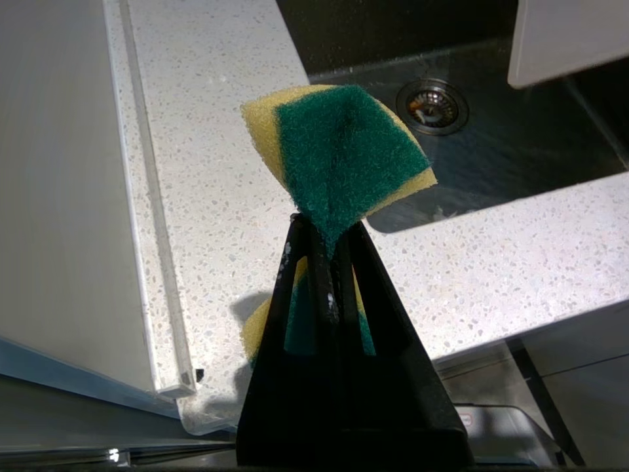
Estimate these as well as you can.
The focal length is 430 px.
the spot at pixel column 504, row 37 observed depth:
77 centimeters
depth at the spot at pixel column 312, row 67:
69 centimeters
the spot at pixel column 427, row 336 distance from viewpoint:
30 centimeters
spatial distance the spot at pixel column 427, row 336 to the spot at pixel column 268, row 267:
12 centimeters
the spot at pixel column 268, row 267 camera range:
32 centimeters
